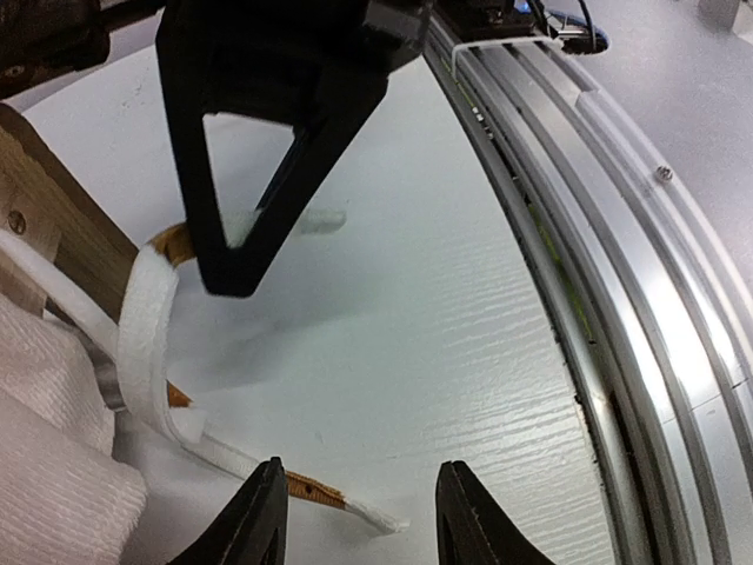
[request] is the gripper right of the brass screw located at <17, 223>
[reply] yes
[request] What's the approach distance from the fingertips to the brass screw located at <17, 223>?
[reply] approximately 5.2 cm
